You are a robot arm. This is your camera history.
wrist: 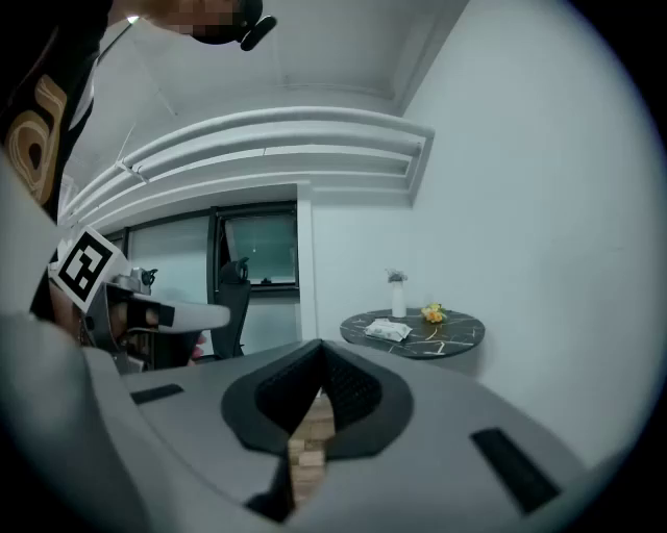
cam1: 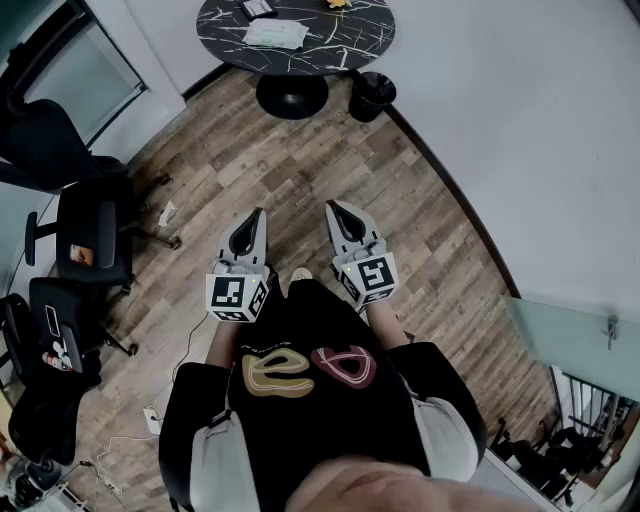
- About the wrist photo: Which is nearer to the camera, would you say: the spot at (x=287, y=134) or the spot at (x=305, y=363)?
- The spot at (x=305, y=363)
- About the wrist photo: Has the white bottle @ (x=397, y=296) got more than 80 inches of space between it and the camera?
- No
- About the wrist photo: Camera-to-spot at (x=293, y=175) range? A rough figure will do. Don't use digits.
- Forty-eight inches
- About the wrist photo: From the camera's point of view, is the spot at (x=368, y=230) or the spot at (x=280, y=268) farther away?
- The spot at (x=280, y=268)
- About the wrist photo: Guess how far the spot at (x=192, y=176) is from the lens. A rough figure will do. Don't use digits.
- Forty-three inches
